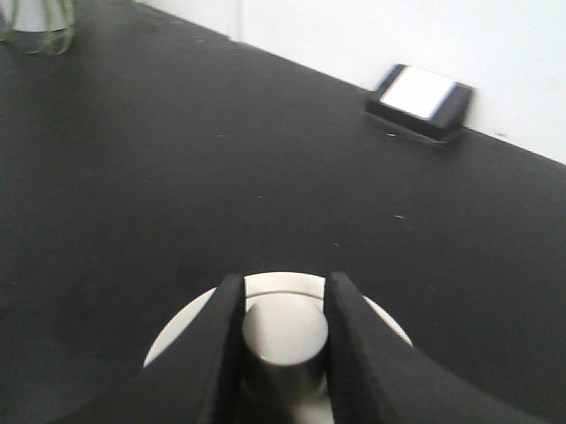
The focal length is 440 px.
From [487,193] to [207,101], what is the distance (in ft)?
1.55

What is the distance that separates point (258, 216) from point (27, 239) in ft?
0.81

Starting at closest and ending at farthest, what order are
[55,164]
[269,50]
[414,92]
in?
1. [55,164]
2. [414,92]
3. [269,50]

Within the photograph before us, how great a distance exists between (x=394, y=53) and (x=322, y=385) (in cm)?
76.2

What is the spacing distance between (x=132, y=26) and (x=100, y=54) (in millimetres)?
212

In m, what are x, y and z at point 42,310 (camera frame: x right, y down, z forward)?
(-0.214, 0.100, 0.390)

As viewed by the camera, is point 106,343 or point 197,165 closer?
point 106,343

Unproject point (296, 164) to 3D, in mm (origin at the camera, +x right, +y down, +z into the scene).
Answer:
(19, -47, 612)

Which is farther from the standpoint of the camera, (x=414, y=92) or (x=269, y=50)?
(x=269, y=50)

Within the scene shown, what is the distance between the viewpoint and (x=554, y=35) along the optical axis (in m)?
0.60

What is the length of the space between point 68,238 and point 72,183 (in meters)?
0.11

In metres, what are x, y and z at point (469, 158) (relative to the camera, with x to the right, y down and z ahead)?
(0.277, -0.059, 0.654)

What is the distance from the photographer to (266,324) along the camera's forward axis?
111mm

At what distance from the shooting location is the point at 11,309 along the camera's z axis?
0.39 meters

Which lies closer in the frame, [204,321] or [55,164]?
[204,321]

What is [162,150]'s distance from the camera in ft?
2.04

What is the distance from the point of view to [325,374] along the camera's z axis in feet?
0.36

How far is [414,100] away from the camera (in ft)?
2.35

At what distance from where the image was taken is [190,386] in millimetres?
67

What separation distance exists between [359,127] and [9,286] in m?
0.53

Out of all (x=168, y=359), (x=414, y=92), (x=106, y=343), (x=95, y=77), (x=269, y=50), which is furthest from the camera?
(x=269, y=50)

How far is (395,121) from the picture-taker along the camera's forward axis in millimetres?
726

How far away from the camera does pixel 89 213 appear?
0.50 meters
